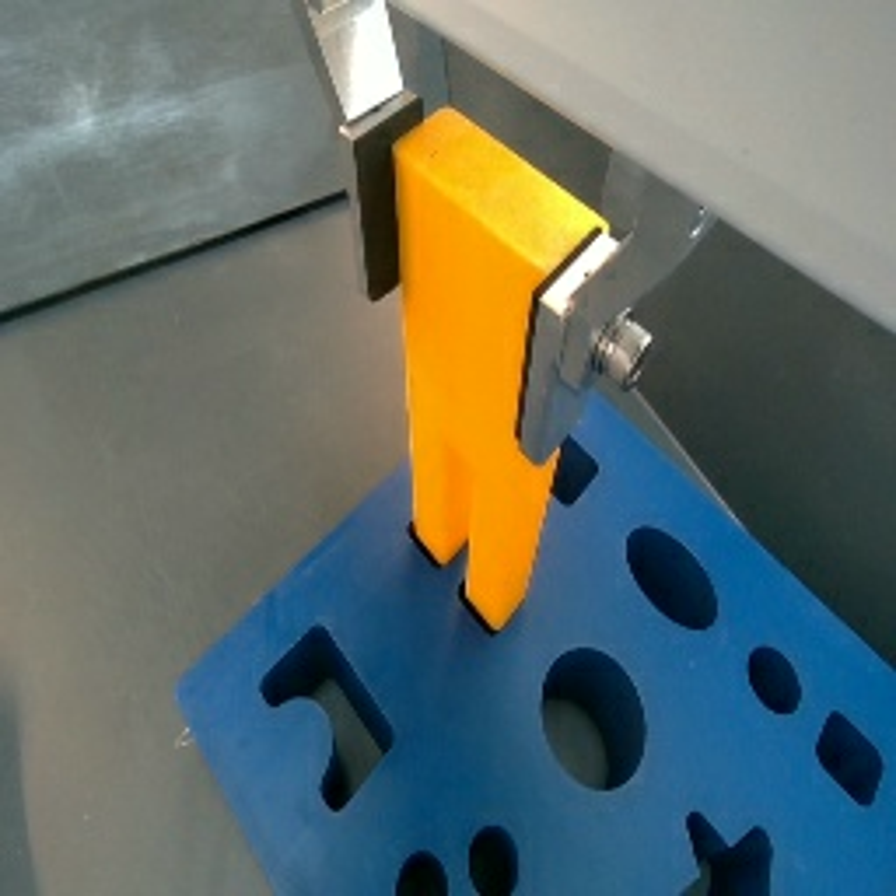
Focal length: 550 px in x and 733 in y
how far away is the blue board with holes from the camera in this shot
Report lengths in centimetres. ~22.5 cm
